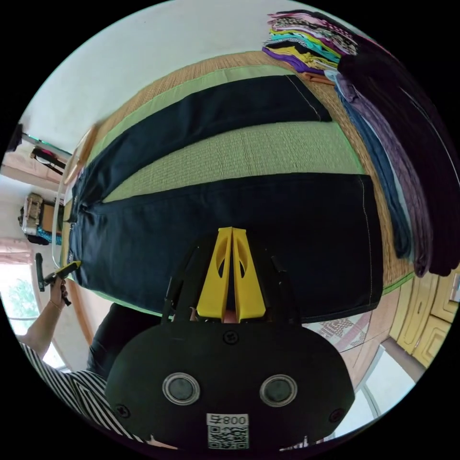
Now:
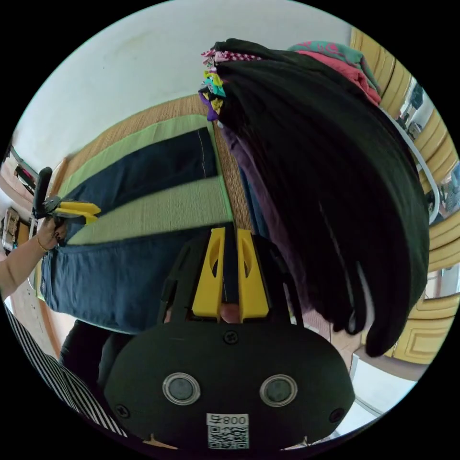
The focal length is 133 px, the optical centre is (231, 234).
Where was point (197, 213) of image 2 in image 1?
[327, 156]
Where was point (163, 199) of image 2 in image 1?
[275, 133]
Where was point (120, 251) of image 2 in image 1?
[210, 200]
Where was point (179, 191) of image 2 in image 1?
[296, 128]
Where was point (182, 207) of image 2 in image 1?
[306, 146]
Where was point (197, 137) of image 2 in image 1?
[289, 81]
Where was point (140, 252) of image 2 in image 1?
[251, 199]
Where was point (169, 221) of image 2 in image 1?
[294, 160]
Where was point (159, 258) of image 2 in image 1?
[288, 209]
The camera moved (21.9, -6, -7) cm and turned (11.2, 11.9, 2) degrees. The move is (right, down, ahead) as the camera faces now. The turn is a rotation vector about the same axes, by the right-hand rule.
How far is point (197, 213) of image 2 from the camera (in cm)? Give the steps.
In image 1: (327, 156)
Lens distortion: too large to triangulate
Depth ≈ 32.1 cm
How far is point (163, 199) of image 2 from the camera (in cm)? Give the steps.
In image 1: (275, 133)
Lens distortion: too large to triangulate
Depth ≈ 33.3 cm
